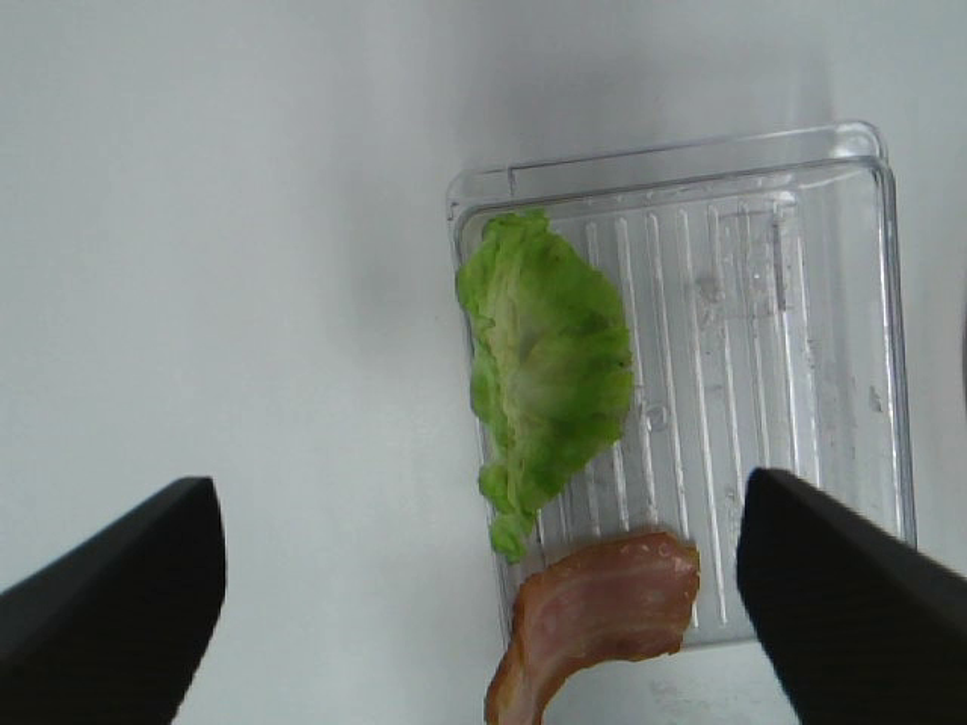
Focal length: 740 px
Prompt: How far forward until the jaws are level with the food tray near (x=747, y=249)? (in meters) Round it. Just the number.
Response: 0.17

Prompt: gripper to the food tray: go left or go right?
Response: right

